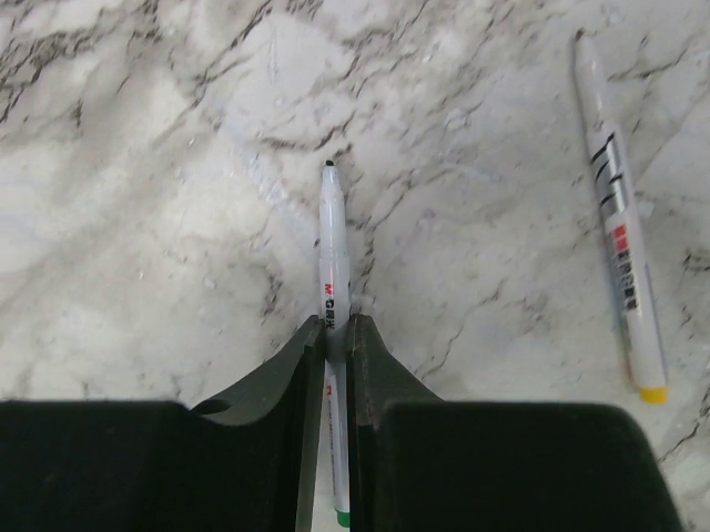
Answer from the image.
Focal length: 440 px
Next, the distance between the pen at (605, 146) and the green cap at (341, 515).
15.9cm
